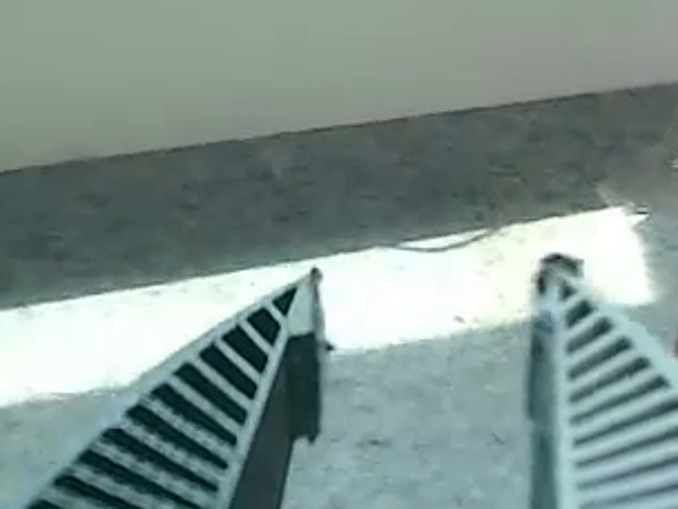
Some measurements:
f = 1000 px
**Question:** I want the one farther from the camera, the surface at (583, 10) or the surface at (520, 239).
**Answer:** The surface at (583, 10)

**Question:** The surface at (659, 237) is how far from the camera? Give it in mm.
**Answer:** 454 mm

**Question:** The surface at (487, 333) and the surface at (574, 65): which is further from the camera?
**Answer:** The surface at (574, 65)

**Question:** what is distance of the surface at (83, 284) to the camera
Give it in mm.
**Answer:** 426 mm

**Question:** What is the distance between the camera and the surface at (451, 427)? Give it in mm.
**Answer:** 366 mm

